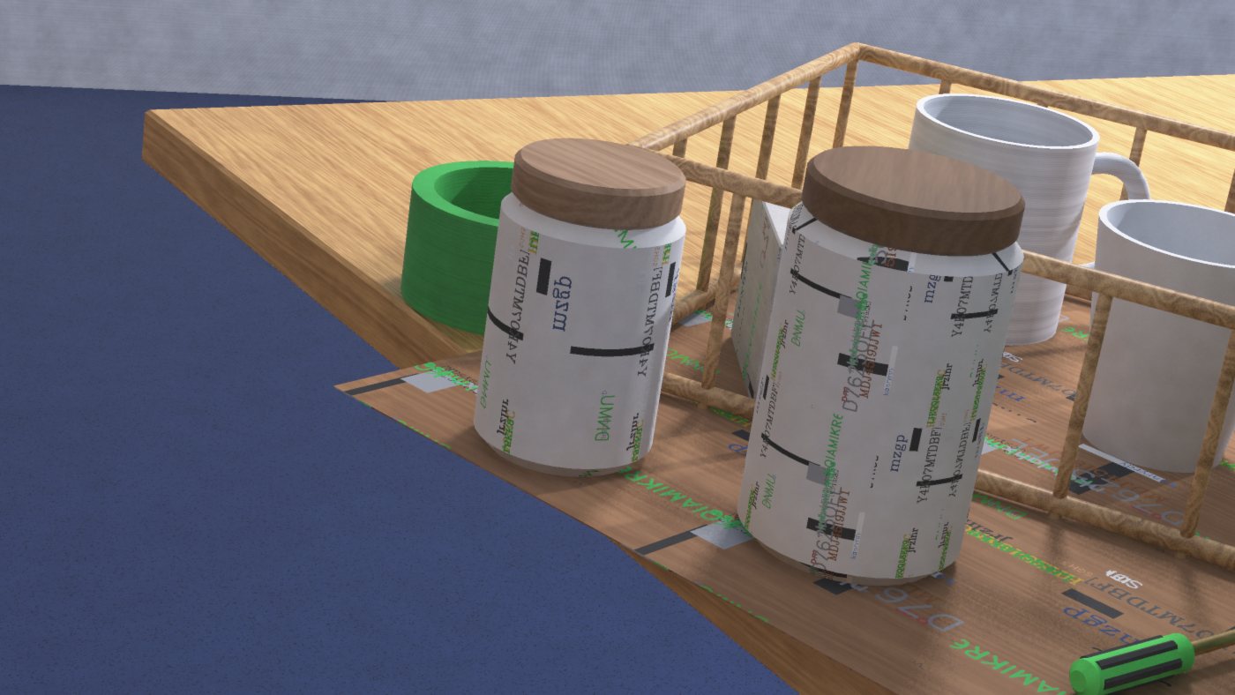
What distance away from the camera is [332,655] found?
2407 millimetres

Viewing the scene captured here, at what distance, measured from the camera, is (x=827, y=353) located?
2.419 ft

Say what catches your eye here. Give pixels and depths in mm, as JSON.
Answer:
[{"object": "cup", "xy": [1156, 347], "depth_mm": 877}]

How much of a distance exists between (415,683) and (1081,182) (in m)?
1.501

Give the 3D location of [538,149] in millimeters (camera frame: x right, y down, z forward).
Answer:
(-28, -71, 805)

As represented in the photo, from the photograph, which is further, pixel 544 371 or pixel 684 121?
pixel 684 121

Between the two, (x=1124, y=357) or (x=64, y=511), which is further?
(x=64, y=511)

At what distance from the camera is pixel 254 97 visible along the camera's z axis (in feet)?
14.278

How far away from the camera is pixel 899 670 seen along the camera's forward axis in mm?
713

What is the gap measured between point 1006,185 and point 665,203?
0.117 m

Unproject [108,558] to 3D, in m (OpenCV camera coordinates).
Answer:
(-0.573, 0.238, 2.539)

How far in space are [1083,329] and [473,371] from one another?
315 millimetres

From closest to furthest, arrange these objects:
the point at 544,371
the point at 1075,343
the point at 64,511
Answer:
the point at 544,371, the point at 1075,343, the point at 64,511

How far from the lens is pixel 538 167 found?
78.5cm

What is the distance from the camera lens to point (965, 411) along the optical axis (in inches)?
29.39

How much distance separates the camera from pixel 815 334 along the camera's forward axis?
0.739 m

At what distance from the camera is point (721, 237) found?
3.618ft

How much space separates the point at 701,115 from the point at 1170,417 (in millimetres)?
226
